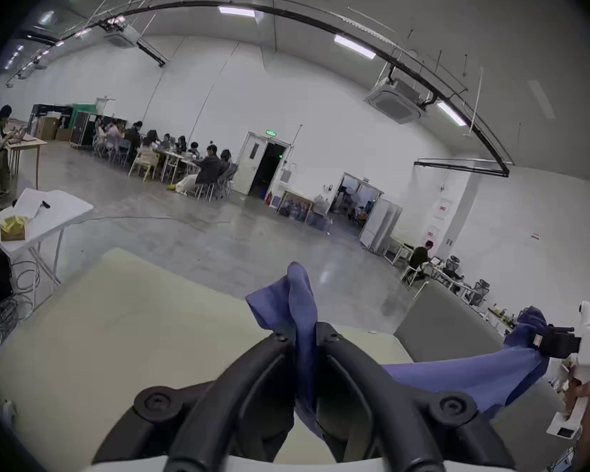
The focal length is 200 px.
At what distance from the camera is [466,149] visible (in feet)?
18.18

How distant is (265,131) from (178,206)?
4.19m

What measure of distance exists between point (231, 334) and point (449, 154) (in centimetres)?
982.2

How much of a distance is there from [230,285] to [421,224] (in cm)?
821.4

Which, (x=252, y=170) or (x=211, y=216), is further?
(x=252, y=170)

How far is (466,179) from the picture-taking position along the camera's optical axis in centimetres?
564.8

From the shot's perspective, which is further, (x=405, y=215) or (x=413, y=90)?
(x=405, y=215)

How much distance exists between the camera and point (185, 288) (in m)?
0.94

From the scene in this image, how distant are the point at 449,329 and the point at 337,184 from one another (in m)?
6.47

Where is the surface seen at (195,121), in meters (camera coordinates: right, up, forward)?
(-3.530, 3.981, 5.776)

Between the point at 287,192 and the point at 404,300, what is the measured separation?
460.2cm

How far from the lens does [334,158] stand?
6556 mm

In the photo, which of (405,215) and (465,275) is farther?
(405,215)

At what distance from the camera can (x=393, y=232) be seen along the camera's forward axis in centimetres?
749.0

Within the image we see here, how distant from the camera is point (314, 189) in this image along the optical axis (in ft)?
22.49

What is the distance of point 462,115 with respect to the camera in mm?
2413

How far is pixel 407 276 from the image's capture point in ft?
15.62

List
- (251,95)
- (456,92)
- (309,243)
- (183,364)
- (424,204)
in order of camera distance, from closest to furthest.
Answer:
(183,364), (456,92), (309,243), (251,95), (424,204)

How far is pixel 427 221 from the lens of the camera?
290.49 inches

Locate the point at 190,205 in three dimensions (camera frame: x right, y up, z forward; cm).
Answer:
(-211.5, 61.5, 368.7)

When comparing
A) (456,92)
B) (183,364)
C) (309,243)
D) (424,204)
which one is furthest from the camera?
(424,204)

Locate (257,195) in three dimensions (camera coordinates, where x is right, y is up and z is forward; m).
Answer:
(-1.393, 1.475, 7.232)

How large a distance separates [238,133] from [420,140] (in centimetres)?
689.5
